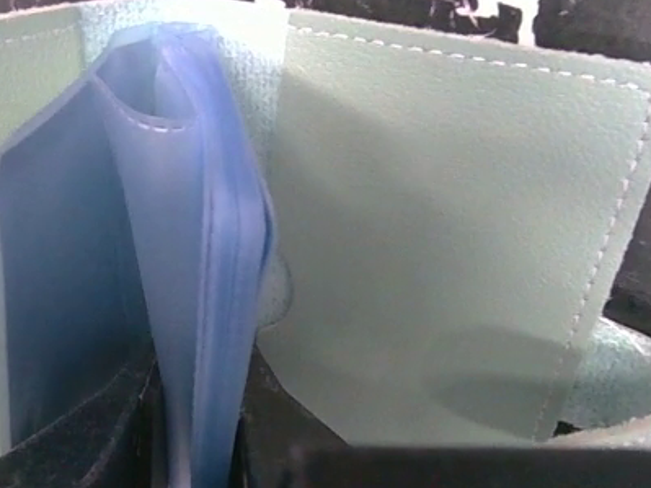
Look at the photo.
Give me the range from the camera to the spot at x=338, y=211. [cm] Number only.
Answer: 12.9
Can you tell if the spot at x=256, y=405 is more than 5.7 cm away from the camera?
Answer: yep
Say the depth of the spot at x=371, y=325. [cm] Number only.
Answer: 13.5
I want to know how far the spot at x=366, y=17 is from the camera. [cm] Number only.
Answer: 11.6
